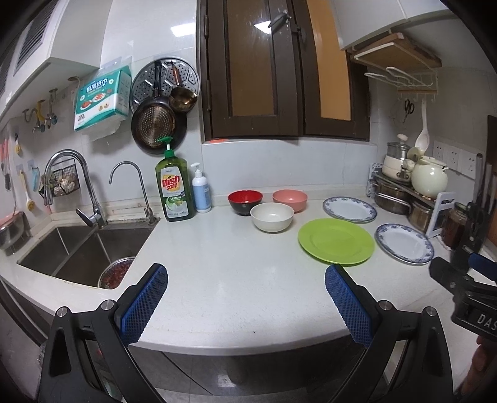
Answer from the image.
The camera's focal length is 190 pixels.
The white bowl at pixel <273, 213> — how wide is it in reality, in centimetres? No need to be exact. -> Maybe 12 cm.
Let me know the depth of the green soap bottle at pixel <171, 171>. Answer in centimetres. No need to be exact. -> That's 56 cm.
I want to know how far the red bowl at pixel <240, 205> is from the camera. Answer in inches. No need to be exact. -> Depth: 24 in.
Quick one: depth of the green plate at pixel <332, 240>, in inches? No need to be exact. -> Estimated at 19 in.
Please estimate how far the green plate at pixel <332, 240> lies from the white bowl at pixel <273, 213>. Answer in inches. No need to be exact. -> Looks like 8 in.
